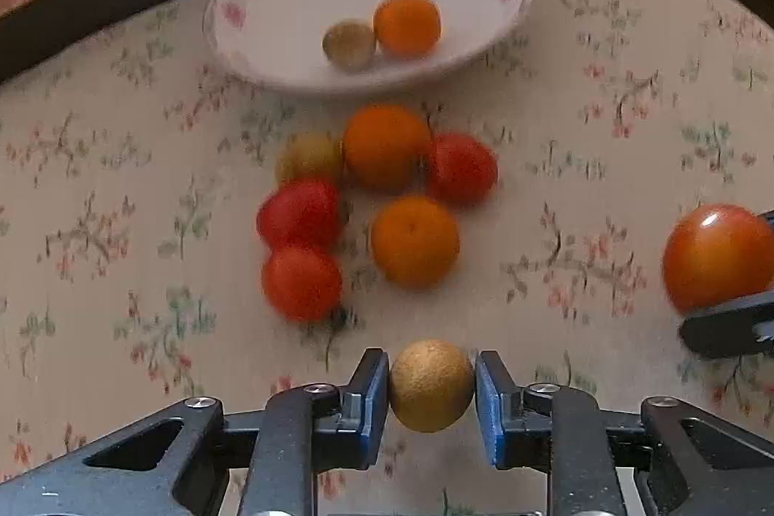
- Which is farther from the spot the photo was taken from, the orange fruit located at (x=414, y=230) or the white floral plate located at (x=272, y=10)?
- The white floral plate
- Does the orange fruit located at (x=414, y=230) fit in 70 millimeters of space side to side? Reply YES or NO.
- YES
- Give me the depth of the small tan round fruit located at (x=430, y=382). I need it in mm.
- 141 millimeters
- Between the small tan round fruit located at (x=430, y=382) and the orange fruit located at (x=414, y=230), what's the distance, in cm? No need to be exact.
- 6 centimeters
